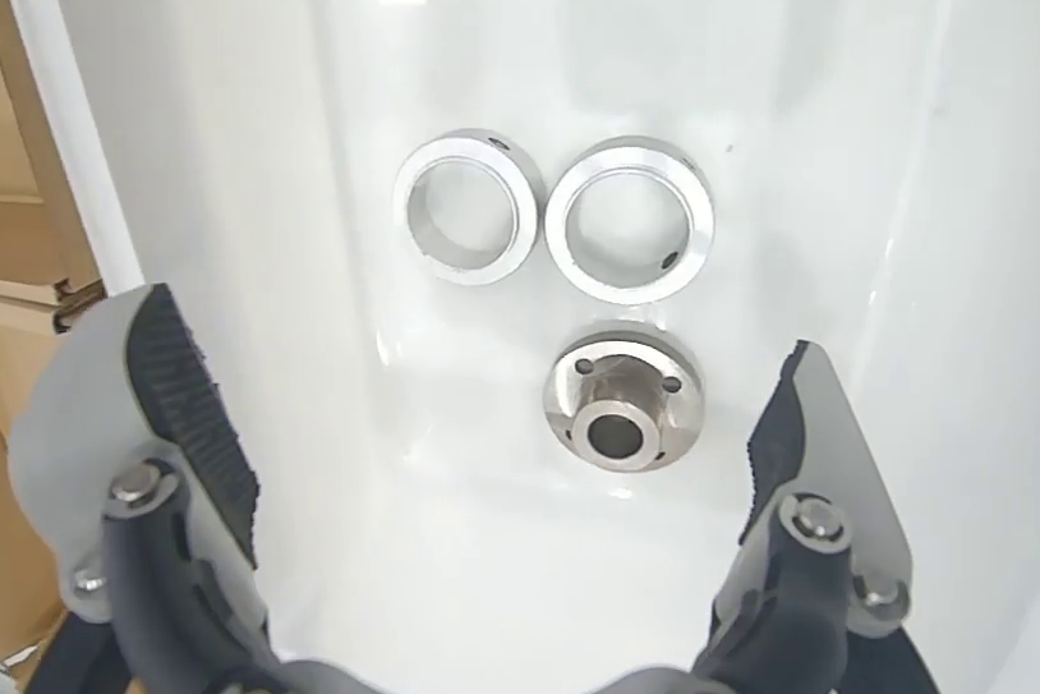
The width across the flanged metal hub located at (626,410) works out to 5.7 cm.
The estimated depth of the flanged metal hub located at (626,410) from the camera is 19.7 cm.
